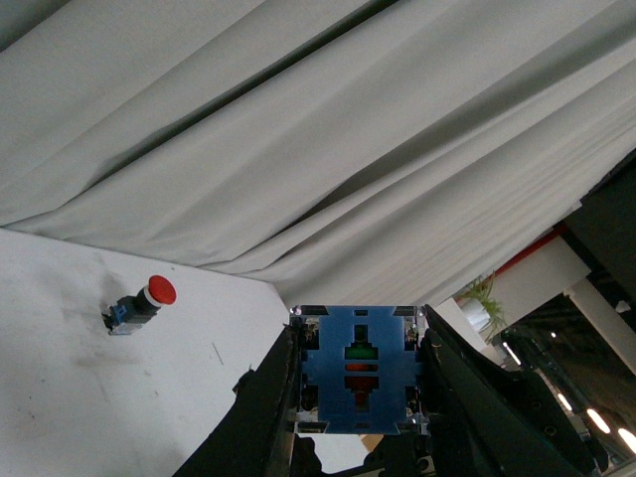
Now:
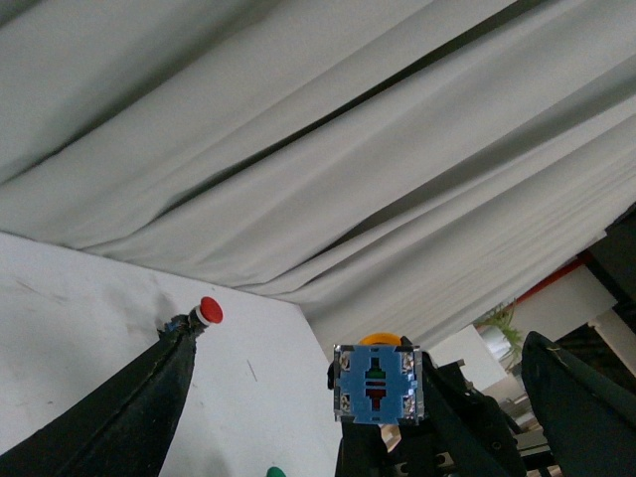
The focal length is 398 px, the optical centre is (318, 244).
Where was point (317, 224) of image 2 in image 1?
[283, 193]
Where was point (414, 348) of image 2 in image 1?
moved
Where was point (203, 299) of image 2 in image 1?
[151, 278]
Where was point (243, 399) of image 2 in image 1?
[207, 386]
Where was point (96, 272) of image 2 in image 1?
[24, 252]
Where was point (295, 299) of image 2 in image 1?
[267, 277]
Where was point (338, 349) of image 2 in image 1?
moved
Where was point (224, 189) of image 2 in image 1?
[166, 151]
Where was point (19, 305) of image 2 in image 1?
out of view
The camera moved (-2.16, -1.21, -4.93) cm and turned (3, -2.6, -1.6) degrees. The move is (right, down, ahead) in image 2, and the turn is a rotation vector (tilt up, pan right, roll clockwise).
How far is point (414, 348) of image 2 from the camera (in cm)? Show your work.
Match in image 1: it moved, so can't triangulate
Estimated depth ≈ 16.1 cm
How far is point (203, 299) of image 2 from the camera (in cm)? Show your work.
Match in image 1: (151, 278)
Lens distortion: small
Corrected for the turn = (151, 278) rotated by (-3, 2.6, 1.6) degrees = (170, 294)
Shift in x = 170 - 203 = -33 px
Pixels from centre = 170 - 318 = -148 px
Depth = (focal length * move right - pixels from centre * move ahead) / shift = (398 * (-2.16) - (-148) * (-4.93)) / (-33) = (-859.68 - 729.64) / (-33) = -1589.32 / (-33) = 48.2 cm
